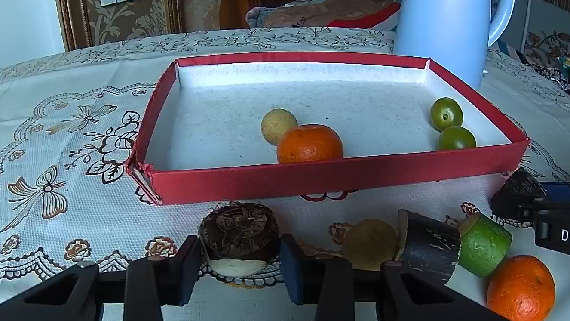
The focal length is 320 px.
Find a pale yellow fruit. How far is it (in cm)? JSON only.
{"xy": [277, 121], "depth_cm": 23.9}
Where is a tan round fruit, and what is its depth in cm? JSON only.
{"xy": [370, 243], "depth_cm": 14.3}
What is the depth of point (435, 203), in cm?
19.5
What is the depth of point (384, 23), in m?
1.310
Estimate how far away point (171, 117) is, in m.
0.286
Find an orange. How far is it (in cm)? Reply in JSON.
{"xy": [305, 142], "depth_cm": 19.6}
